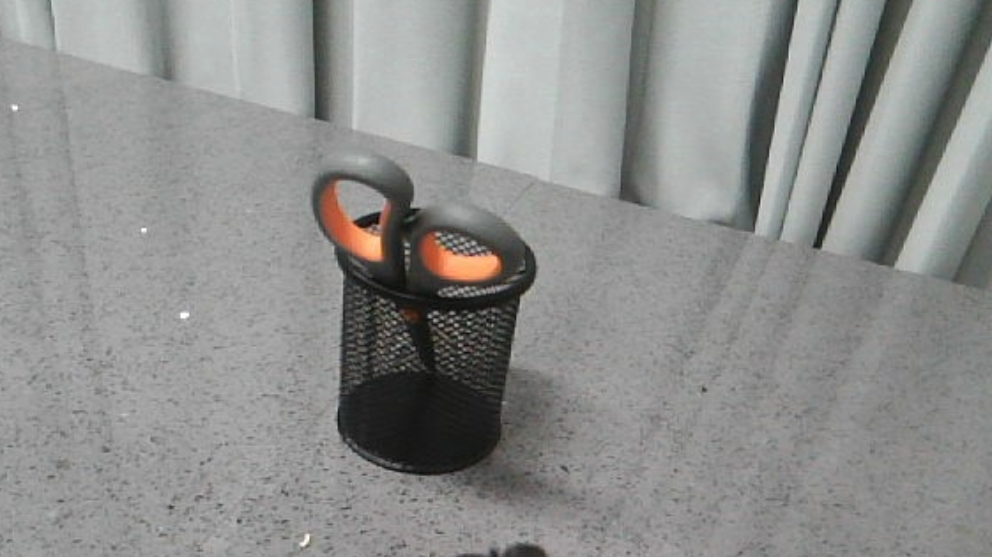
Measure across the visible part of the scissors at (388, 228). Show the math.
Physical size ≈ 6.9 cm
Edges: (322, 171), (462, 292)
Apparent size = sqrt((462 - 322)^2 + (292 - 171)^2) = 185 px
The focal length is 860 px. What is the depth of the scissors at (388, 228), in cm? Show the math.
Depth = focal length * physical size / apparent size = 860 * 6.9 / 185 = 32.1 cm
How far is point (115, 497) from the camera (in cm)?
36.2
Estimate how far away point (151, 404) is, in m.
0.42
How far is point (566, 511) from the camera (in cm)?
39.4
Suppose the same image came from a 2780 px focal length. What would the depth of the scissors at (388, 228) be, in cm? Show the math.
Depth = focal length * physical size / apparent size = 2780 * 6.9 / 185 = 103.7 cm
